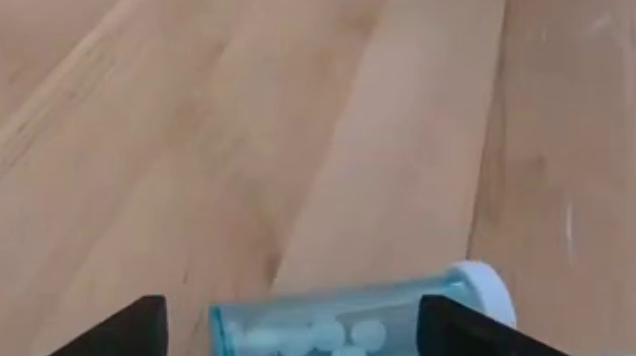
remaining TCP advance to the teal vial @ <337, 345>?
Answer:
0.006 meters
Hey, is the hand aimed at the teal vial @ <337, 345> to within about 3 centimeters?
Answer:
Yes
